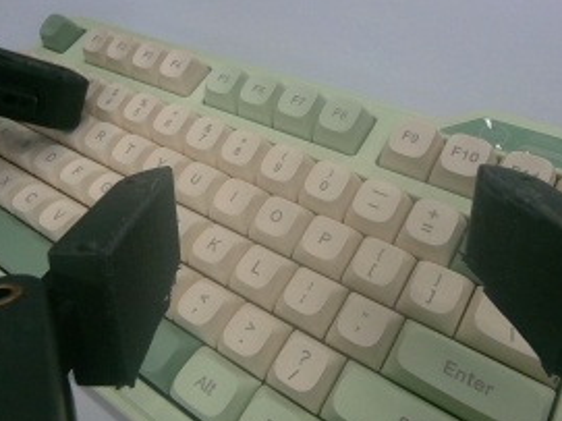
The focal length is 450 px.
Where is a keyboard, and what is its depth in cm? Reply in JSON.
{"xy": [336, 341], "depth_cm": 12.9}
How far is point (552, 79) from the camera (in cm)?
20.7
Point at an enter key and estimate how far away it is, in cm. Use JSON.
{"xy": [473, 386], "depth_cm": 11.4}
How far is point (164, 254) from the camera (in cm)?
9.3
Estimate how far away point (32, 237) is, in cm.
17.4
